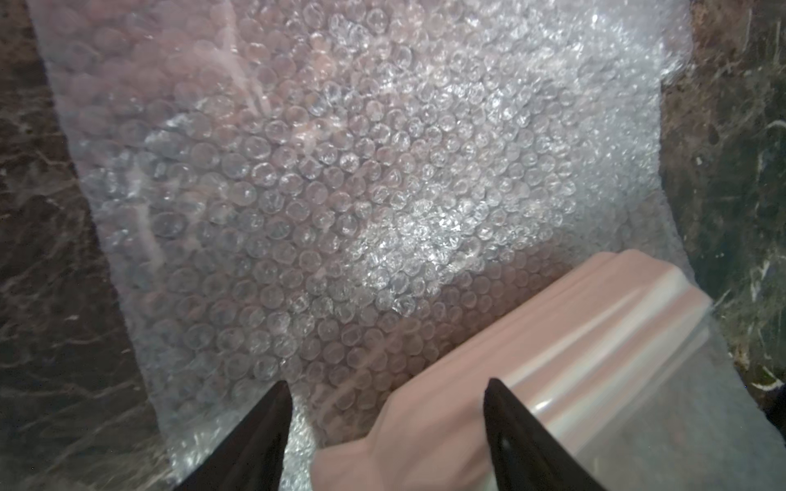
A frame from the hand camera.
The distance separating the short white vase located at (x=553, y=339) from the fingertips is 7.1 cm.
